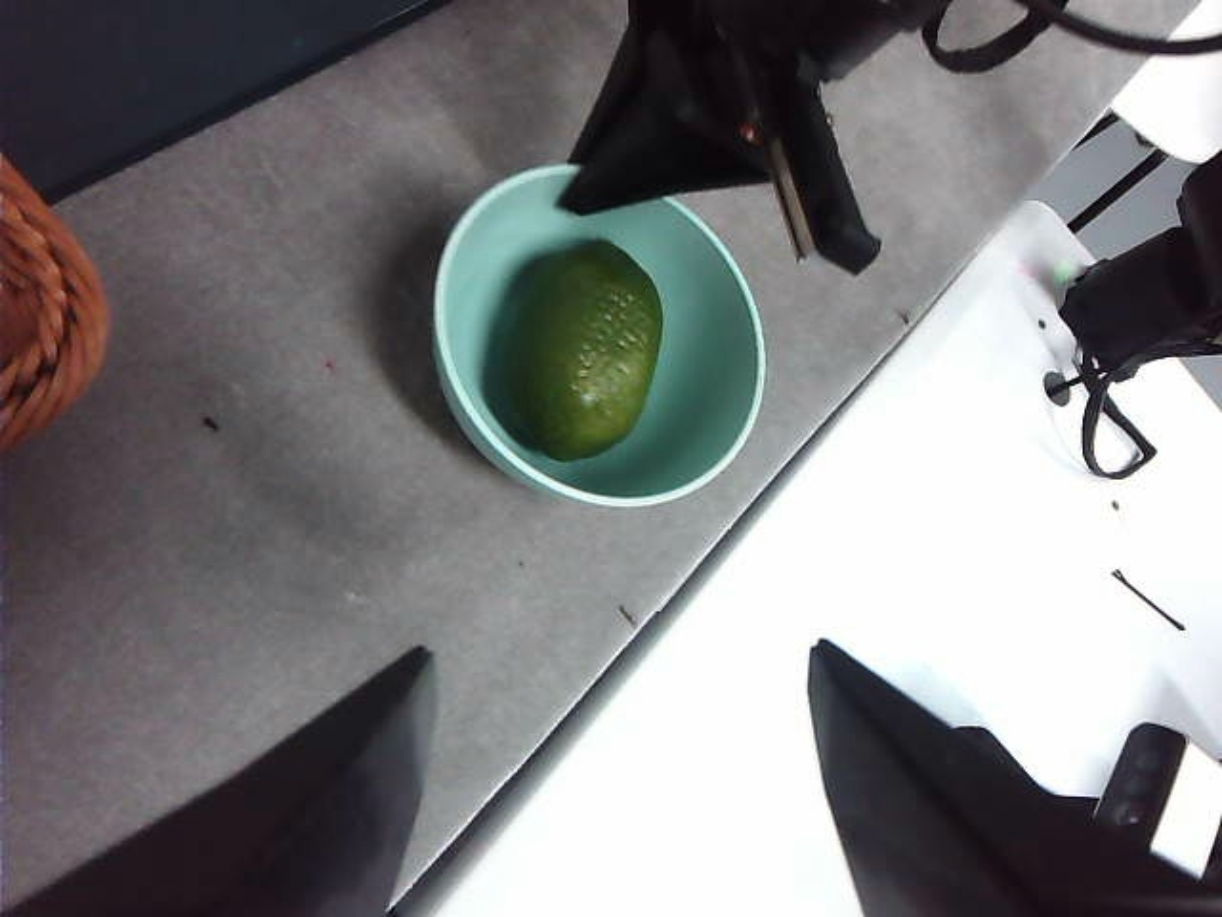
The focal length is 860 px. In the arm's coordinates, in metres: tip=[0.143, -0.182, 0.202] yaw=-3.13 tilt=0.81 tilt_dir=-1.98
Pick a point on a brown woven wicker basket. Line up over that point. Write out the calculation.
Brown woven wicker basket: at (52, 304)
Going straight down, the gripper lands at: (407, 737)
Gap right in the picture: about -0.106 m
Gap up in the picture: about 0.096 m
Picture right, in the arm's axes = (cos(yaw), sin(yaw)) = (cos(-3.13), sin(-3.13)) = (-1.000, -0.012)
Picture up, in the arm's axes = (-sin(yaw), cos(yaw)) = (0.012, -1.000)
Move = gap right * picture right + gap up * picture up = -0.106 * (-1.000, -0.012) + 0.096 * (0.012, -1.000) = (0.107, -0.095) m
Goal = tip + move = (0.143, -0.182) + (0.107, -0.095) = (0.250, -0.277) m
Distance to move = sqrt(0.107^2 + (-0.095)^2) = 0.143 m
Lined up already (within 0.02 m)? 0.143 >= 0.02, so no
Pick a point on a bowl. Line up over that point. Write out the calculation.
Bowl: at (701, 405)
Going straight down, the gripper lands at: (407, 737)
Gap right in the picture: about 0.093 m
Gap up in the picture: about 0.118 m
Picture right, in the arm's axes = (cos(yaw), sin(yaw)) = (cos(-3.13), sin(-3.13)) = (-1.000, -0.012)
Picture up, in the arm's axes = (-sin(yaw), cos(yaw)) = (0.012, -1.000)
Move = gap right * picture right + gap up * picture up = 0.093 * (-1.000, -0.012) + 0.118 * (0.012, -1.000) = (-0.092, -0.119) m
Goal = tip + move = (0.143, -0.182) + (-0.092, -0.119) = (0.051, -0.301) m
Distance to move = sqrt((-0.092)^2 + (-0.119)^2) = 0.150 m
Lined up already (within 0.02 m)? 0.150 >= 0.02, so no
